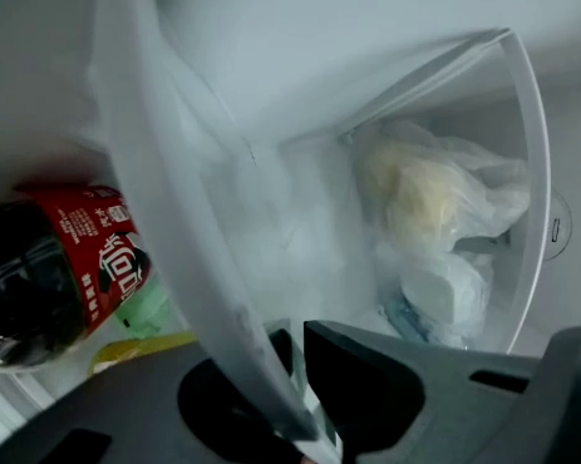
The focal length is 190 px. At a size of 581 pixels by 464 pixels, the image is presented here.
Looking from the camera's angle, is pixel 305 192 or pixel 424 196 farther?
pixel 305 192

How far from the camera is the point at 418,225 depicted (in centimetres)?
20.5

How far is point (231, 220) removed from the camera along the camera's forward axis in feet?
1.029

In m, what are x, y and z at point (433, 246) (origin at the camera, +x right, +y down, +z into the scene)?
(0.169, 0.017, 0.192)

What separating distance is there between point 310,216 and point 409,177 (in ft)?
0.583

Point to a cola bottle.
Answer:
(33, 279)

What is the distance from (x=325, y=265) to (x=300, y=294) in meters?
0.077

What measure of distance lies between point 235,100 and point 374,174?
228 millimetres

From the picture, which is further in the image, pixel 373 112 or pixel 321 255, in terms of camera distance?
pixel 321 255

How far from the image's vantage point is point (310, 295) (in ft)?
1.217

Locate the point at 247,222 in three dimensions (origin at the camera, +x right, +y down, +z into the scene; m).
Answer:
(-0.073, -0.016, 0.320)

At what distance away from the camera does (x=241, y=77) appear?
0.274 feet

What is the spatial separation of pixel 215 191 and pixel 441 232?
326 mm

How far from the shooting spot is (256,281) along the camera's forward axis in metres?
0.345

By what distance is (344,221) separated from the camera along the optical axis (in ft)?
1.135

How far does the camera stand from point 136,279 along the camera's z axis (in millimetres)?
122

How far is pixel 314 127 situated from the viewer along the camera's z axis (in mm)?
242

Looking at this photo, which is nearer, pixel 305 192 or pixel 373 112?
pixel 373 112
